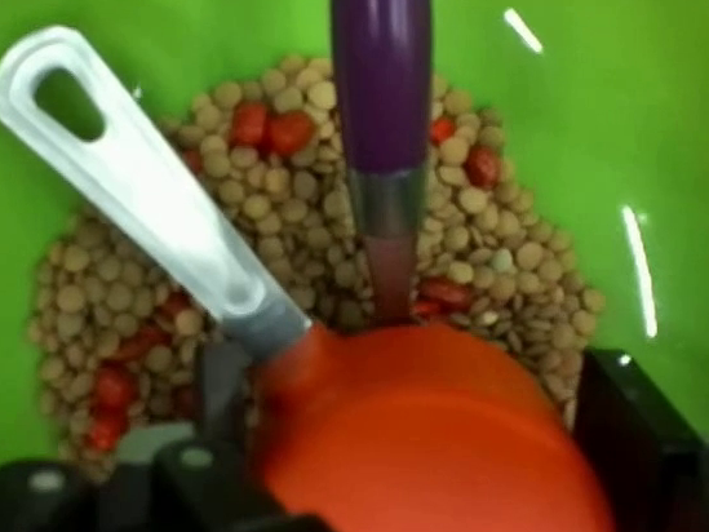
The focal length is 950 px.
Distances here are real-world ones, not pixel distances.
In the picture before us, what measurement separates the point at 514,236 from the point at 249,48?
65 mm

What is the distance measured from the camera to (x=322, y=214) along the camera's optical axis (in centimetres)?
18.8

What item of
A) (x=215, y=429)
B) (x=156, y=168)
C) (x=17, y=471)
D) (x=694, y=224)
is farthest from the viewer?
(x=694, y=224)

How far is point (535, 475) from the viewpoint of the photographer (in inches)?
5.63

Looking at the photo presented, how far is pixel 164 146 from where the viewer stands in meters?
0.17

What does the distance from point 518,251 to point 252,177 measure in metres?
0.06

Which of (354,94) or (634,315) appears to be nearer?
(354,94)

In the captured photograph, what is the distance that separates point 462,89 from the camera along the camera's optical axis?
0.20 m

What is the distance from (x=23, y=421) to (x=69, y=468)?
0.219ft

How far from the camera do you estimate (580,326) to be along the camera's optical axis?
19.5 cm

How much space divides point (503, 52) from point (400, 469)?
90mm

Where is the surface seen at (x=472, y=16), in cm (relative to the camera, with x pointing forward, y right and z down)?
(18.8, 2.2, -4.8)

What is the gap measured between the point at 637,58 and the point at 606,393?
0.06m

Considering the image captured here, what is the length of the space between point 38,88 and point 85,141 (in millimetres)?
12

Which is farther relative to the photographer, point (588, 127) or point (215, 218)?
point (588, 127)

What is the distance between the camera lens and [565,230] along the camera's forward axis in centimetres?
19.8

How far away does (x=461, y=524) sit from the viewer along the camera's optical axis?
0.460 ft

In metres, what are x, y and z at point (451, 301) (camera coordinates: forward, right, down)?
(0.190, 0.019, 0.007)

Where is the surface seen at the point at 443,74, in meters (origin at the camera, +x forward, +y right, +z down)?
(0.196, 0.017, -0.039)

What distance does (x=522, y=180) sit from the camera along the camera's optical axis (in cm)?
19.9

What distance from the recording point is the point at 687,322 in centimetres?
19.3

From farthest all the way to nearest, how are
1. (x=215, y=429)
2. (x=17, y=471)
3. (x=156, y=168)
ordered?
(x=156, y=168)
(x=215, y=429)
(x=17, y=471)
